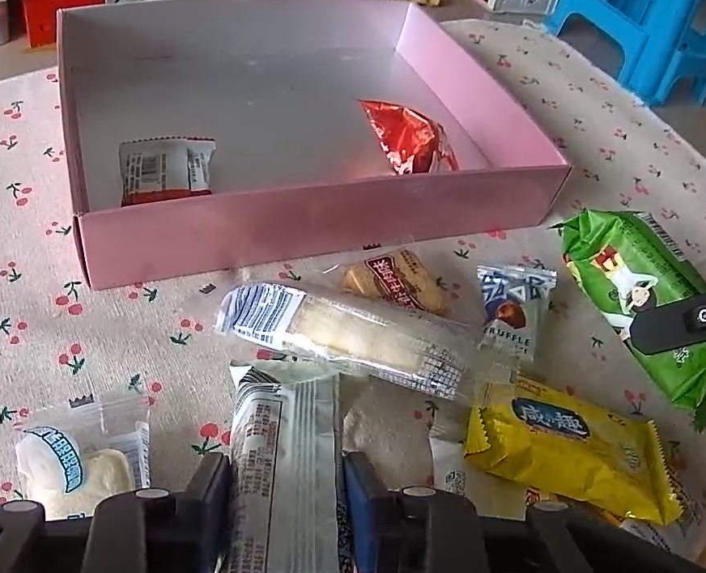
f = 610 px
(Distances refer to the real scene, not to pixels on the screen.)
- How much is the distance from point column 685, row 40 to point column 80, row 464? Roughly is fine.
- Close to 148 cm.
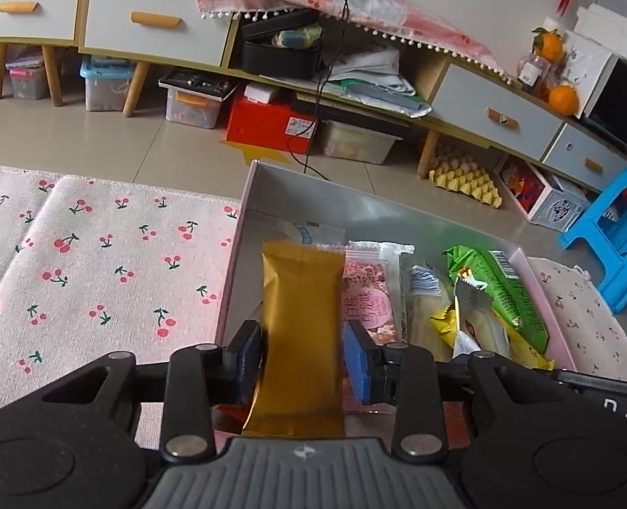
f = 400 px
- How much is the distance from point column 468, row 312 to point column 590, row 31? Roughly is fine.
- Close to 137 cm.
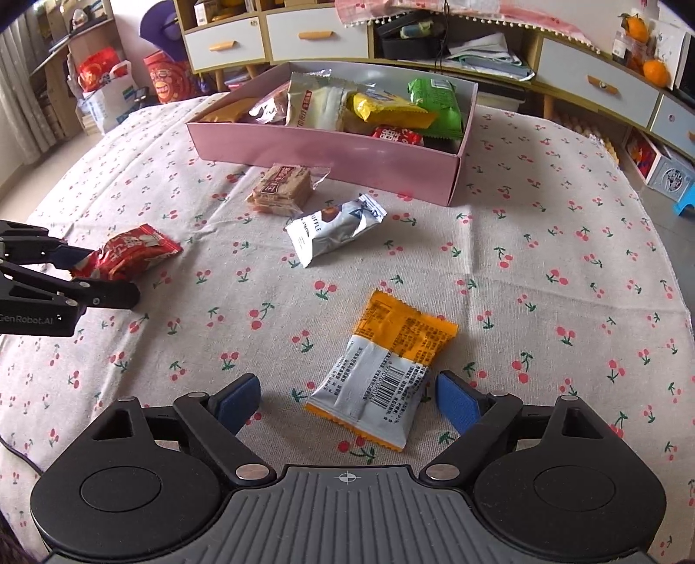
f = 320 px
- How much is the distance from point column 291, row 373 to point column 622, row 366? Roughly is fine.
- Close to 20 cm.
